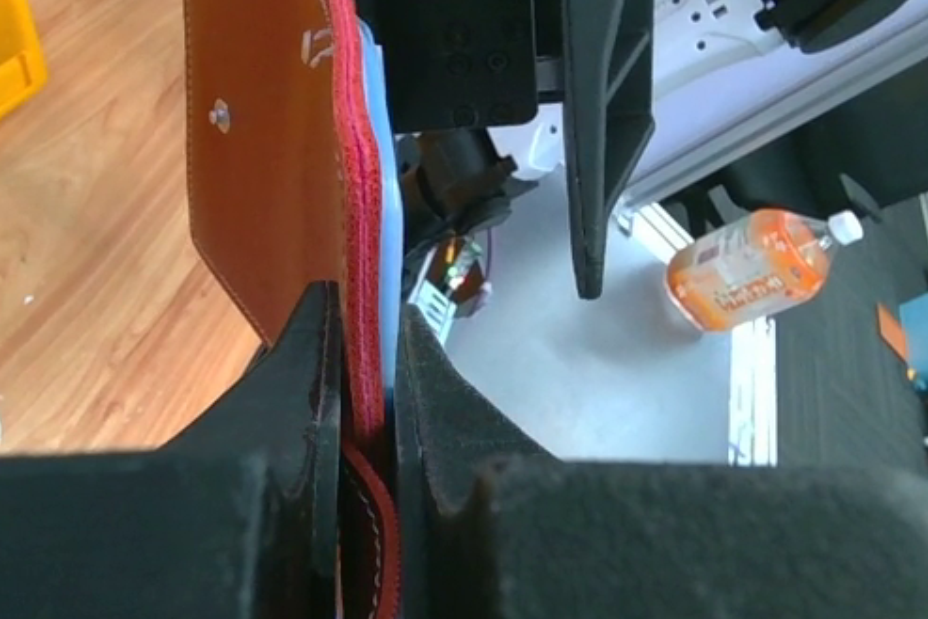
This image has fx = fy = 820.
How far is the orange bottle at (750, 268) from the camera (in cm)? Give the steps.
Physical span ≈ 20.4 cm
Endpoints: (674, 301), (859, 223)
Span in the image = √((859 - 674)² + (301 - 223)²) = 201 px
Depth = focal length × physical span / span in the image = 820 × 20.4 / 201 = 83.2 cm
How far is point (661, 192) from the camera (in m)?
0.942
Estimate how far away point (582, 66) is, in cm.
15.7
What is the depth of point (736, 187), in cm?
233.0
